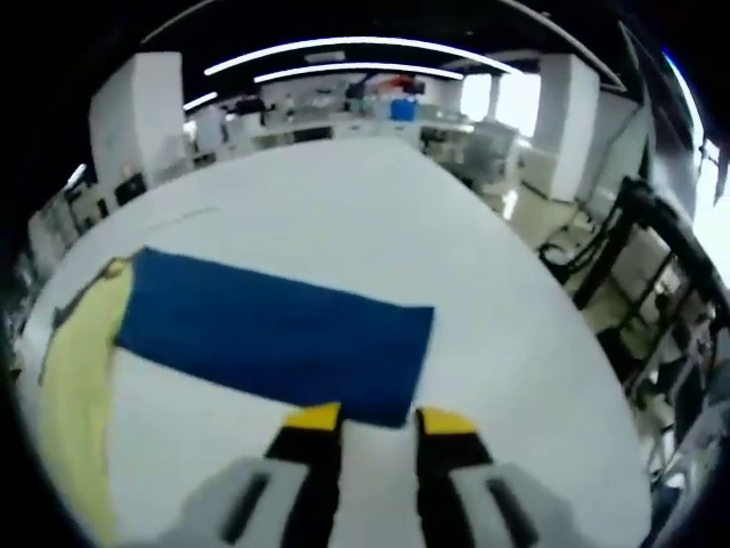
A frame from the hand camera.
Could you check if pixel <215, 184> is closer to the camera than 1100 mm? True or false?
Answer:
True.
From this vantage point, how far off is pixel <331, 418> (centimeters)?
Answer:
9.3 cm.
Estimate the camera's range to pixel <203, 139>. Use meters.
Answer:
1.518 m.
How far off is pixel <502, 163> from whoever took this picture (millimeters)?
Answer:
1652 mm.
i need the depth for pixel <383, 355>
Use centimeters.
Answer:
14.6 cm.
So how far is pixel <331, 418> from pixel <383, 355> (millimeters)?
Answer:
60 mm.
